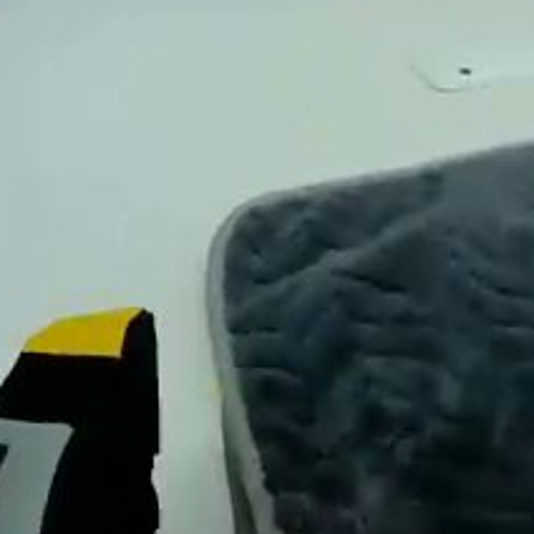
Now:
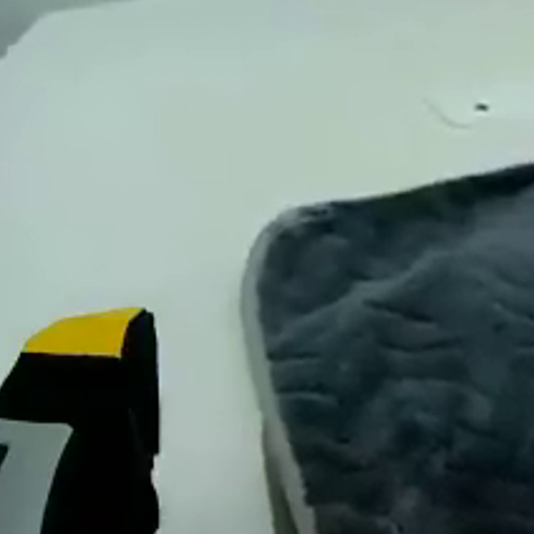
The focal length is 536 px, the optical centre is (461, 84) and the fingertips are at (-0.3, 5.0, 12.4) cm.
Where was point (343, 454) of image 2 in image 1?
[305, 440]
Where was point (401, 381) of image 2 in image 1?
[369, 359]
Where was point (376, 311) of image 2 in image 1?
[344, 280]
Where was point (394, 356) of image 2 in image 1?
[362, 330]
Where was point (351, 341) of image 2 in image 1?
[317, 314]
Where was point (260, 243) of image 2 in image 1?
[230, 210]
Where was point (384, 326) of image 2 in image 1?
[352, 297]
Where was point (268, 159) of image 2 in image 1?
[244, 124]
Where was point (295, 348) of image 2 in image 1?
[258, 321]
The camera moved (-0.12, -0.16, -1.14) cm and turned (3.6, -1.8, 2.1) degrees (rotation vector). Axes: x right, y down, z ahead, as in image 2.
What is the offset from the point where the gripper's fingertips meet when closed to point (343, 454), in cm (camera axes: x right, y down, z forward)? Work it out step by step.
Match in image 1: (305, 440)
Lens distortion: too large to triangulate
Depth ~ 13.5 cm
Right of the camera ~ -3.7 cm
Down from the camera ~ 11.6 cm
Offset = (right, down, depth) - fingertips = (-3.7, 11.6, 13.5) - (-0.3, 5.0, 12.4) = (-3.4, 6.6, 1.1) cm
Would the fingertips close on that exact spot? no
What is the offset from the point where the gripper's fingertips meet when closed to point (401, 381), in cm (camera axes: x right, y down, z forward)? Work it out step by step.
Match in image 1: (369, 359)
Lens distortion: too large to triangulate
Depth ~ 16.6 cm
Right of the camera ~ -2.1 cm
Down from the camera ~ 10.4 cm
Offset = (right, down, depth) - fingertips = (-2.1, 10.4, 16.6) - (-0.3, 5.0, 12.4) = (-1.8, 5.4, 4.2) cm
Would the fingertips close on that exact spot? no
